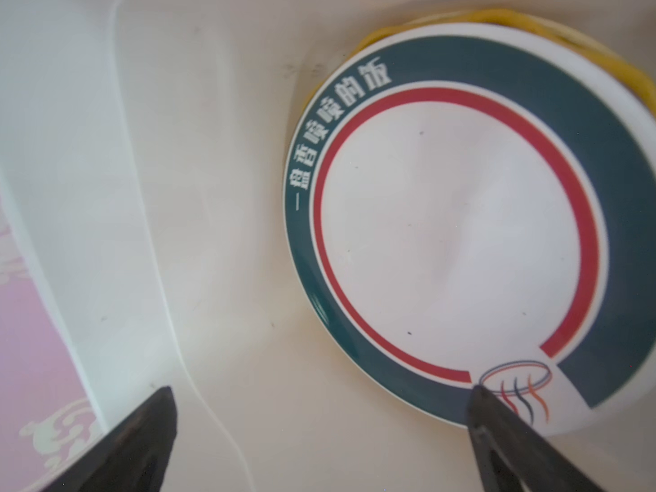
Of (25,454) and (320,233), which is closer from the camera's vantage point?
(320,233)

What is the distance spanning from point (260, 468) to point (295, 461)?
0.064ft

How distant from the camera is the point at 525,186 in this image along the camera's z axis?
120mm

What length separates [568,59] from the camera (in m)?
0.092

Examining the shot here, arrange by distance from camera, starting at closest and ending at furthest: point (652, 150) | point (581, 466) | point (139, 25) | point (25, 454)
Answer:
1. point (652, 150)
2. point (139, 25)
3. point (581, 466)
4. point (25, 454)

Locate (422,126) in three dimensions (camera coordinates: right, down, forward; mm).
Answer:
(42, -50, 134)

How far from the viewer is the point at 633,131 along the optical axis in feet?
0.294

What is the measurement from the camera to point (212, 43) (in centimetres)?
13.2

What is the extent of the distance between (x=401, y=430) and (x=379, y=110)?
17.2 cm

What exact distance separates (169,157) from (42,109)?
0.050 meters

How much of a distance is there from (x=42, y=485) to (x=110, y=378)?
0.544ft

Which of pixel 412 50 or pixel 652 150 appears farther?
pixel 412 50

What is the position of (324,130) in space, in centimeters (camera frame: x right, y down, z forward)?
(-0.2, -5.9, 16.1)

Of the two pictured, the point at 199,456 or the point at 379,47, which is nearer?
the point at 379,47

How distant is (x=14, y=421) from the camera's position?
0.665ft

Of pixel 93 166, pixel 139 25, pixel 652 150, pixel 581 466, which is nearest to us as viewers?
pixel 652 150

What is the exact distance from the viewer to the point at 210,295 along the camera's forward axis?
200mm

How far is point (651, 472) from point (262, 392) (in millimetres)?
206

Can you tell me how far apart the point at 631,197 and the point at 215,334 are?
0.217 m

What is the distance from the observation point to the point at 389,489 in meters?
0.166

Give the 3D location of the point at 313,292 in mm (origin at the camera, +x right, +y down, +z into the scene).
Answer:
(-10, 30, 212)

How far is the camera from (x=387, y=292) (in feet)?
0.601

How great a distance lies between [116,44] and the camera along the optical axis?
0.373 feet
